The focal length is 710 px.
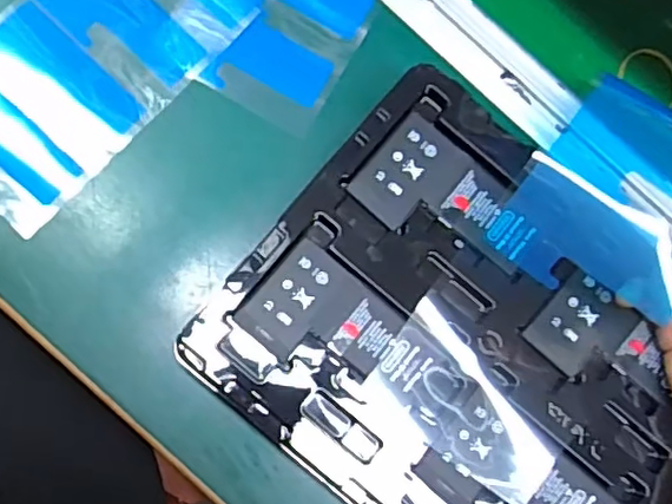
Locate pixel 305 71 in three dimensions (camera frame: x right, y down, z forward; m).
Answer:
(-0.020, -0.112, 0.459)

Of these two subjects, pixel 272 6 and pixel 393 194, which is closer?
pixel 393 194

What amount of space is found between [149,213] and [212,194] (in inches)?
1.58

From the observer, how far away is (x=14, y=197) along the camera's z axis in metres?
0.419

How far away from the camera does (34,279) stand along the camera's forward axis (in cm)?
41.3

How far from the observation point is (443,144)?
1.370ft

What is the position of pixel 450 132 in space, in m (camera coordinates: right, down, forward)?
(0.066, -0.067, 0.420)

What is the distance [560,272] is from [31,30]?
0.346 meters

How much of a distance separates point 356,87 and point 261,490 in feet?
0.833

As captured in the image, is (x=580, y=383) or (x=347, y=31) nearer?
(x=580, y=383)

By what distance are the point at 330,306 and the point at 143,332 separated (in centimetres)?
11.7

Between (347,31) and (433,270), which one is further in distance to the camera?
(347,31)

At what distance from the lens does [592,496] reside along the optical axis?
384 mm

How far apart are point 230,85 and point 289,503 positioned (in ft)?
0.842

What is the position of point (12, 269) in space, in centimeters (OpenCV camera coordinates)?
(-19.0, 1.1, 41.1)

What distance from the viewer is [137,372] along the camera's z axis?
1.355 ft

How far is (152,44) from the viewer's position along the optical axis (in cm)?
45.2

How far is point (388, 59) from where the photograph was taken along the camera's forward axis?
46.6 centimetres

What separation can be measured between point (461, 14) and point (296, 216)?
192 mm

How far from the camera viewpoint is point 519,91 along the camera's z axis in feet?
1.579

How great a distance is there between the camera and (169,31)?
1.488ft
